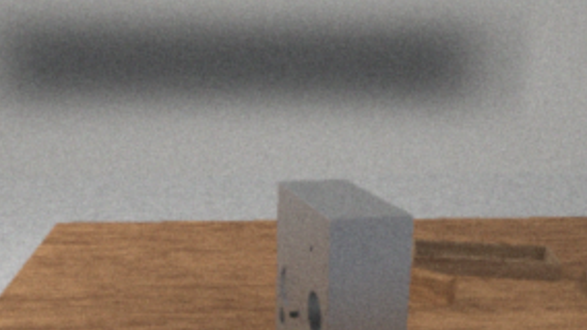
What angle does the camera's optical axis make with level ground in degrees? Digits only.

9

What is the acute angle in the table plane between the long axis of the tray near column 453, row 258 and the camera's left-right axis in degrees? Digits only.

8

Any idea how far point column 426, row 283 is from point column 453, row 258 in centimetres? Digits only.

13.5

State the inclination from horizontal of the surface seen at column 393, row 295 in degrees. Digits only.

90

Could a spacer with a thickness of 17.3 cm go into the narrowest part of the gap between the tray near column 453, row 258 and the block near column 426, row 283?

No.

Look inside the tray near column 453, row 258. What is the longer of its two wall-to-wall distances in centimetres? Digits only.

19.5

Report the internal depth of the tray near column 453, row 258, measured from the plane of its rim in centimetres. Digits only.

2.1

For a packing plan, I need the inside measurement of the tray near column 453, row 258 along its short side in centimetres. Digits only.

9.1

